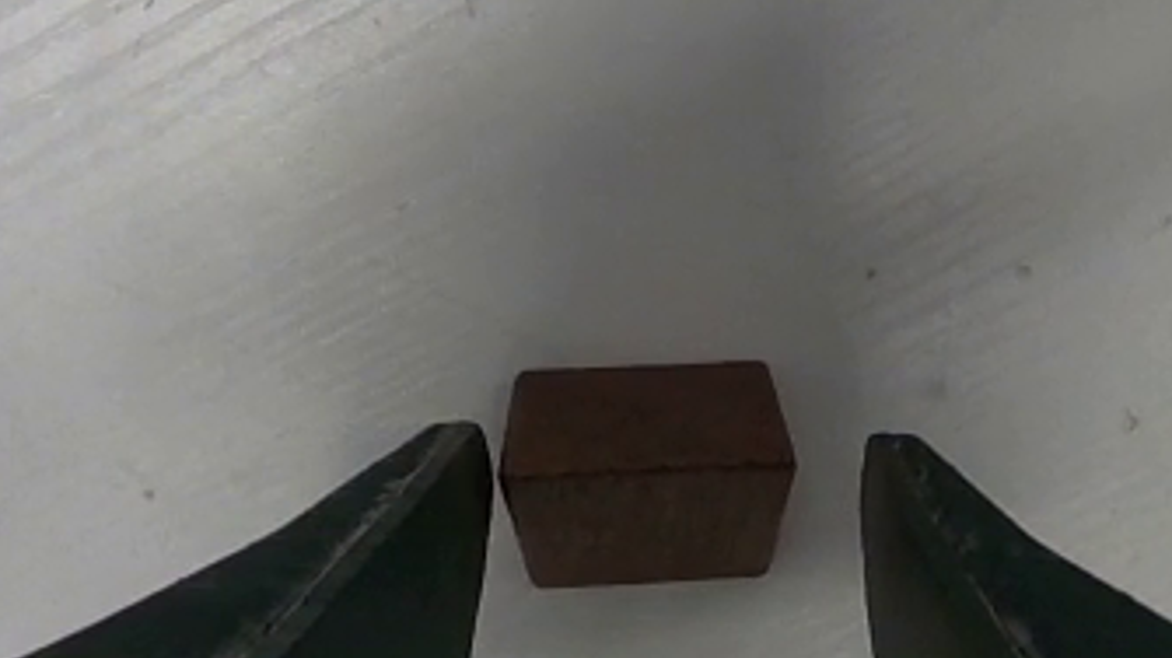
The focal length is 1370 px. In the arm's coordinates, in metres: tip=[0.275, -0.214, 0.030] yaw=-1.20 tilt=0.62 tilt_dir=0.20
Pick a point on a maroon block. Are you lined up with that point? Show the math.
Maroon block: pixel (648, 474)
Going straight down, the gripper lands at: (674, 460)
Error right in the image ≈ -0.004 m
Error up in the image ≈ 0.001 m
Image right, in the arm's axes = (cos(yaw), sin(yaw)) = (cos(-1.20), sin(-1.20)) = (0.362, -0.932)
Image up, in the arm's axes = (-sin(yaw), cos(yaw)) = (0.932, 0.362)
Move = error right * image right + error up * image up = -0.004 * (0.362, -0.932) + 0.001 * (0.932, 0.362) = (-0.001, 0.004) m
Target = tip + move = (0.275, -0.214) + (-0.001, 0.004) = (0.274, -0.210) m
Length of the move = sqrt((-0.001)^2 + 0.004^2) = 0.004 m
Lined up (within 0.02 m)? 0.004 < 0.02, so yes
